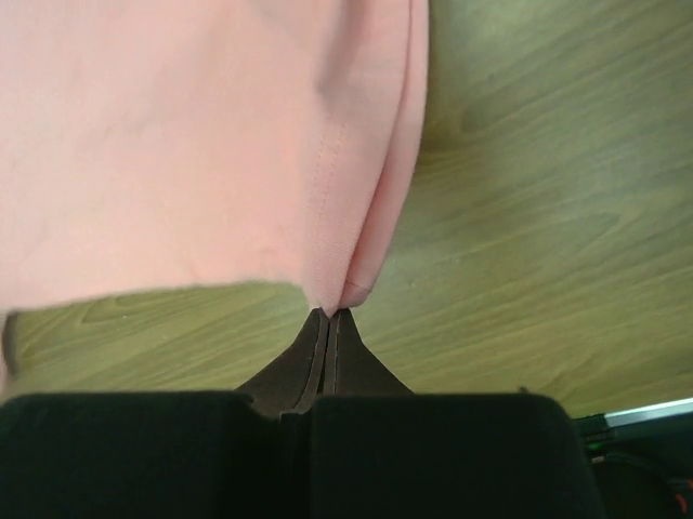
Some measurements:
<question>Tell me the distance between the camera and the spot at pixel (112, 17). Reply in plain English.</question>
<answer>The camera's distance to the spot at pixel (112, 17) comes out to 24.0 cm.</answer>
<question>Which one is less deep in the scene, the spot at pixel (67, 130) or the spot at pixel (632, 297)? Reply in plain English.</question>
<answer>The nearer to the camera, of the spot at pixel (67, 130) and the spot at pixel (632, 297), is the spot at pixel (632, 297).</answer>
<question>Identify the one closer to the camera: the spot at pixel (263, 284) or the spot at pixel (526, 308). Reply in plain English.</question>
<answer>When the spot at pixel (263, 284) and the spot at pixel (526, 308) are compared by distance to the camera, the closer is the spot at pixel (526, 308).</answer>
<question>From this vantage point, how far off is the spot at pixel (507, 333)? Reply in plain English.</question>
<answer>From where the picture was taken, the spot at pixel (507, 333) is about 25.0 cm away.</answer>
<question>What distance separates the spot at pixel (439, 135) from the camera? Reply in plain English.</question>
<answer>The range from the camera to the spot at pixel (439, 135) is 21.8 cm.</answer>
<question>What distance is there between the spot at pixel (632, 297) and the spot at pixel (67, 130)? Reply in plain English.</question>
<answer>In the real scene, the spot at pixel (632, 297) and the spot at pixel (67, 130) are separated by 35.7 cm, point to point.</answer>
